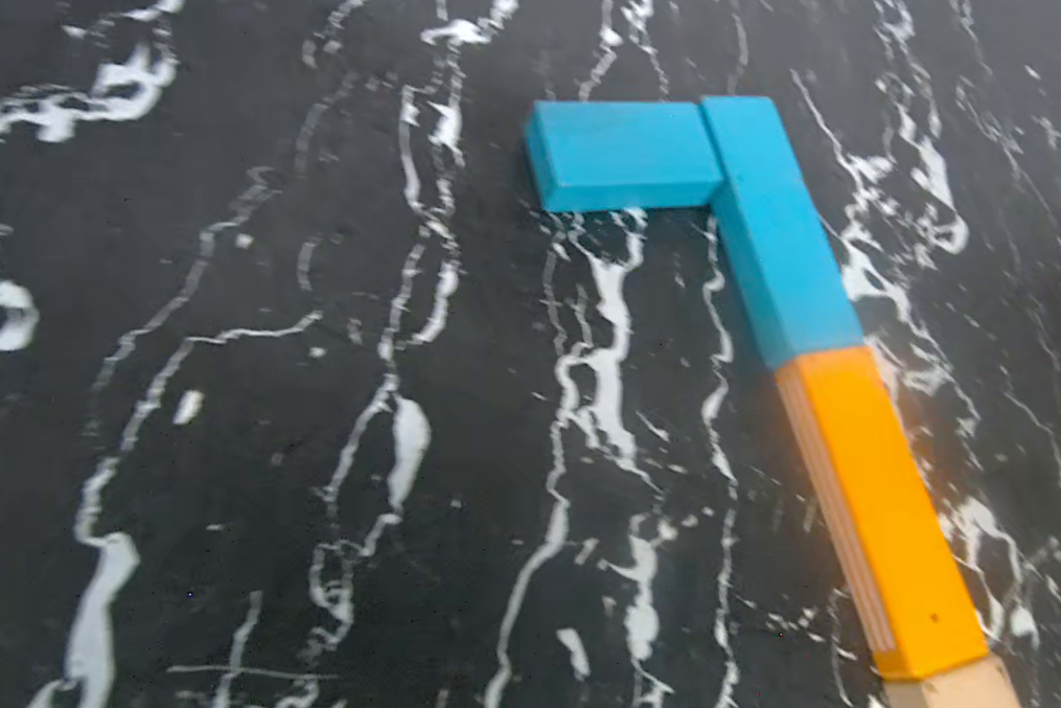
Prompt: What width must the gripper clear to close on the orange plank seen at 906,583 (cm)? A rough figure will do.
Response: 3 centimeters

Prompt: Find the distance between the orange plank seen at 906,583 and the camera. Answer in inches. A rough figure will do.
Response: 8 inches

